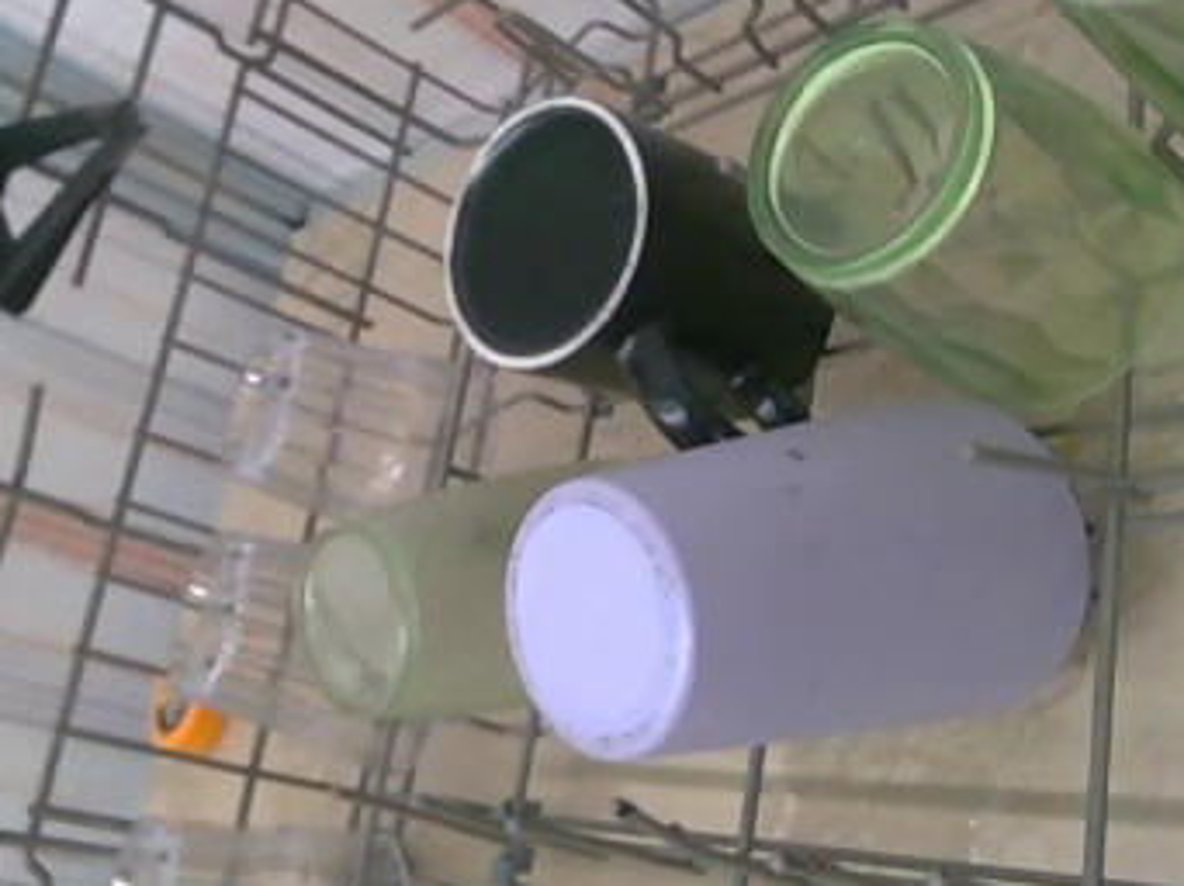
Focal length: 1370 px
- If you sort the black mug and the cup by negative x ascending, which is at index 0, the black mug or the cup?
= the cup
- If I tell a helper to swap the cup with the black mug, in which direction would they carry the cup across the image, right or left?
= left
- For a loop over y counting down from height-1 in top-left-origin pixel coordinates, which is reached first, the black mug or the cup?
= the cup
